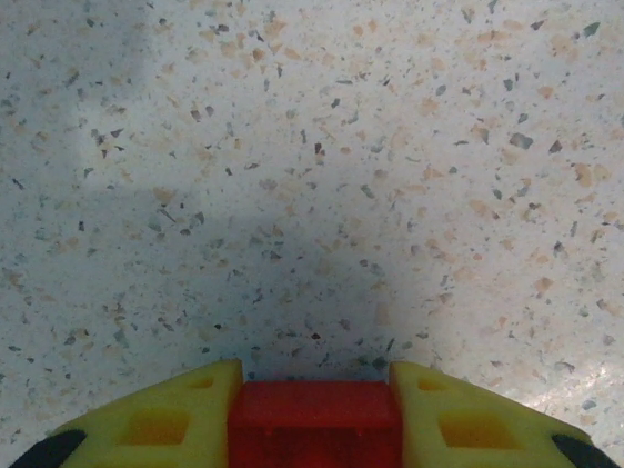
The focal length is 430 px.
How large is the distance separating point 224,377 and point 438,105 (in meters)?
0.072

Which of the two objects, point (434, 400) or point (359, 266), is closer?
point (434, 400)

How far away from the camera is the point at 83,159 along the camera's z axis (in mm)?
97

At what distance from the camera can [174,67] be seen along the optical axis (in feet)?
0.312

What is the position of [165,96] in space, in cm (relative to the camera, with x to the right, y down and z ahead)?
(-3.3, -3.1, 9.5)

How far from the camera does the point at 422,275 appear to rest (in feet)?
0.319

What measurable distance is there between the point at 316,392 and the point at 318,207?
39 millimetres

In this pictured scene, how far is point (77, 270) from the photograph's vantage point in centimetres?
9.8

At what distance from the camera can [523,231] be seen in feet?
0.316

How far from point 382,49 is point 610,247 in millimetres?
67

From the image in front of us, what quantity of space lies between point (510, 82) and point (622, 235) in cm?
4.2

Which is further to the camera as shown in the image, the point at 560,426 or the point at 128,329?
the point at 128,329

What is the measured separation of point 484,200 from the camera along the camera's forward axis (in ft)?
0.315

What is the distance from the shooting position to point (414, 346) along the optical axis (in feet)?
0.322

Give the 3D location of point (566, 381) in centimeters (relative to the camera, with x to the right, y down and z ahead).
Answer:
(5.8, 3.4, 9.8)

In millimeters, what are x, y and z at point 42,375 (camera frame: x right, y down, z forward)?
(-63, 33, 100)

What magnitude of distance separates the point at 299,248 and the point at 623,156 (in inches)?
2.93

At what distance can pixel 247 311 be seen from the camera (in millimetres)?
98

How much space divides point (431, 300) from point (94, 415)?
0.228 ft

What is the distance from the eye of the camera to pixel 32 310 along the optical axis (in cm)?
9.9

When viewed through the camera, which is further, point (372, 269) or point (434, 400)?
point (372, 269)
